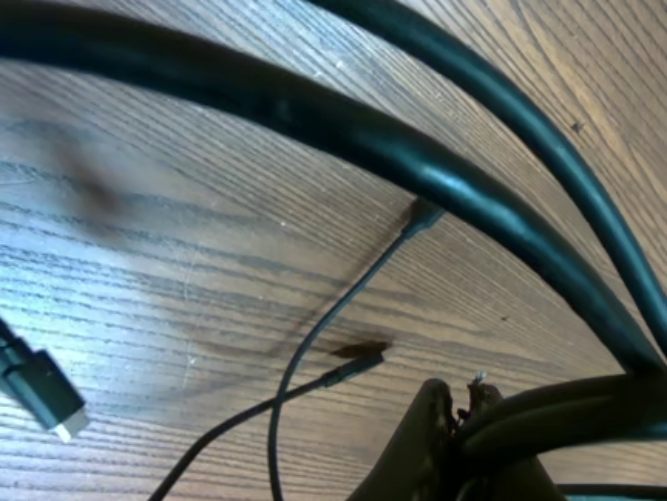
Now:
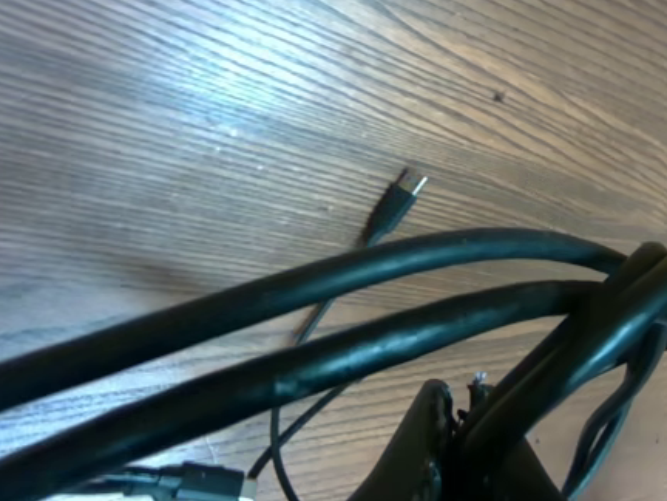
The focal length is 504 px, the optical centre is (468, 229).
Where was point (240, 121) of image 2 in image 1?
[349, 55]
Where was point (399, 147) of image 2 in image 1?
[475, 138]
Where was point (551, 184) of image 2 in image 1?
[586, 225]
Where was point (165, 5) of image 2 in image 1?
out of view
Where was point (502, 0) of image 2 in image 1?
[616, 40]
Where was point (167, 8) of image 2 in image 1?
out of view
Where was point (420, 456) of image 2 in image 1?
on the gripper
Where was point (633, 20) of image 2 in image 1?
out of view
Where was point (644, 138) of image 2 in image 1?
out of view
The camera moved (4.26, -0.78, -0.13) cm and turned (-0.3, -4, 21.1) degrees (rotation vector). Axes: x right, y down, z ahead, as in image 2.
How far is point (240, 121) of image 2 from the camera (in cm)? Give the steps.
In image 1: (349, 55)
Lens distortion: small
Corrected for the turn = (349, 55) rotated by (0.3, 4, -21.1) degrees = (331, 103)
Disparity in x = 331 - 240 = 91 px
Pixels from centre = 331 - 468 = -137 px
Depth = (focal length × move right - pixels from centre × move ahead) / disparity = (504 × 4.26 - (-137) × (-0.13)) / 91 = (2147.04 - 17.81) / 91 = 2129.23 / 91 = 23.4 cm
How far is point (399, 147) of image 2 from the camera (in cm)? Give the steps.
In image 1: (475, 138)
Lens distortion: small
Corrected for the turn = (475, 138) rotated by (0.3, 4, -21.1) degrees = (476, 132)
Disparity in x = 476 - 399 = 77 px
Pixels from centre = 476 - 468 = 8 px
Depth = (focal length × move right - pixels from centre × move ahead) / disparity = (504 × 4.26 - 8 × (-0.13)) / 77 = (2147.04 - (-1.04)) / 77 = 2148.08 / 77 = 27.9 cm
